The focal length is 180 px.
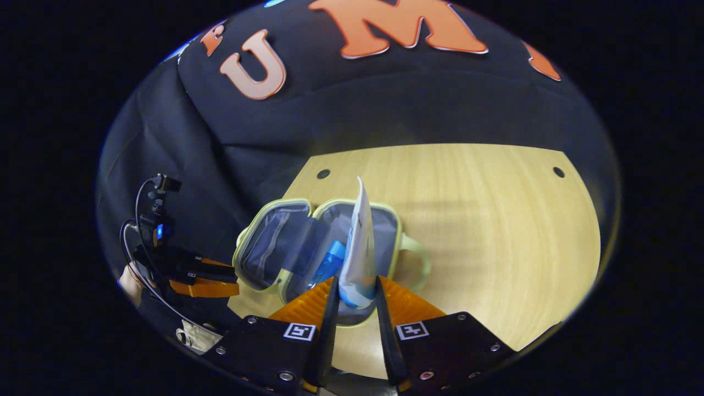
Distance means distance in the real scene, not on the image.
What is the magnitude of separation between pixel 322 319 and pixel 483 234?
37.8 centimetres

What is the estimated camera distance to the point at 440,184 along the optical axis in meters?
0.428

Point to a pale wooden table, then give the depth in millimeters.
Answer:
(495,219), 306 millimeters

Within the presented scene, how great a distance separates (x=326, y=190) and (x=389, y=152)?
259 mm

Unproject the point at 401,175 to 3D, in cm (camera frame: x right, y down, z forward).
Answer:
(14.2, -9.0, 49.8)

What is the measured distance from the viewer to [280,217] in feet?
1.692

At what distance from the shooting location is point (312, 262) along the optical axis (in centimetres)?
39.8

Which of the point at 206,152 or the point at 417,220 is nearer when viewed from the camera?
the point at 417,220

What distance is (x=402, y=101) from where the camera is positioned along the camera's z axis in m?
0.387

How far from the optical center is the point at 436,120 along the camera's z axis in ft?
1.370

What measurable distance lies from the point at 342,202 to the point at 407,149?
316 millimetres

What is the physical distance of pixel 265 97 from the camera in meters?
0.395

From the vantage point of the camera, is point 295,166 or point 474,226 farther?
point 295,166

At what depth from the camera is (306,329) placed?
6.3 centimetres

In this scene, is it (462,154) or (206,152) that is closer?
(462,154)

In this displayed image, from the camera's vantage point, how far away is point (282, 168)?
680 mm

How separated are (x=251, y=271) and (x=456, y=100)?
30.11 inches

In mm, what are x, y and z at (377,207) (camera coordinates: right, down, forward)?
(54, 12, 379)
